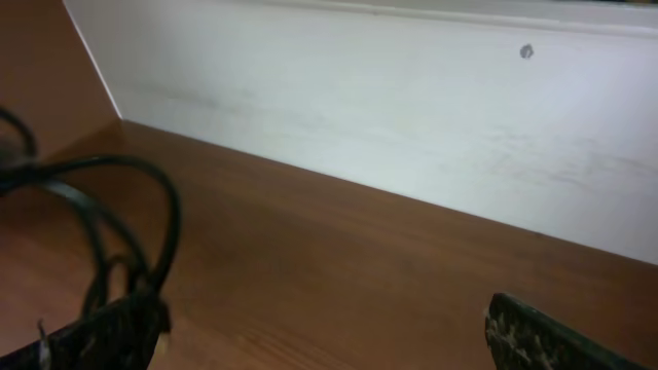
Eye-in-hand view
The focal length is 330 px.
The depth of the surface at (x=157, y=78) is 85 centimetres.
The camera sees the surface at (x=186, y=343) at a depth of 49 centimetres.
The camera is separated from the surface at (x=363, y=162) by 74 centimetres.
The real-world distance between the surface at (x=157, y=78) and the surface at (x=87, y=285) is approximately 53 centimetres.
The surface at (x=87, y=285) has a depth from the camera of 57 centimetres.
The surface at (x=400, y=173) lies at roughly 71 centimetres from the camera.
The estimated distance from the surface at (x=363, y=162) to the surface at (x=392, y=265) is 24 centimetres.
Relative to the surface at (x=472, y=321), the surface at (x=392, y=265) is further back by 8 centimetres.
